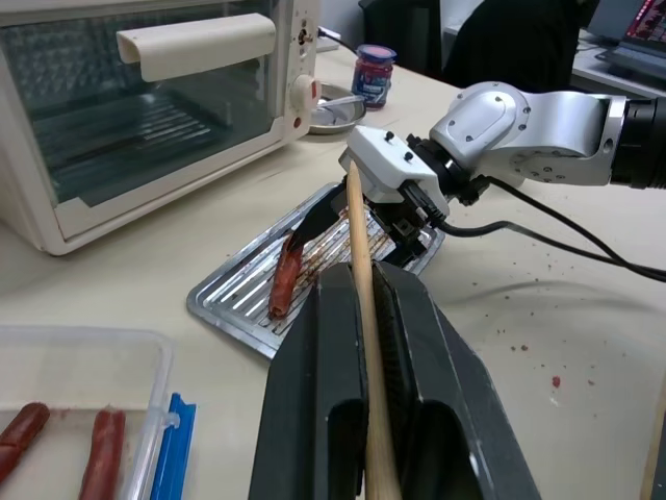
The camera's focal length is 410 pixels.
In this image, the depth of the point at column 414, row 208 is roughly 26.9 cm.
The distance from the camera to the point at column 303, row 166 is 50.3 cm.
The estimated depth of the point at column 104, row 184 from the camera is 32.8 cm.
Looking through the camera, the point at column 651, row 347 is about 35.2 cm away.
The image puts the point at column 194, row 269 at a depth of 35.2 cm.
Seen from the camera, the point at column 97, row 141 lies at a depth of 30.8 cm.
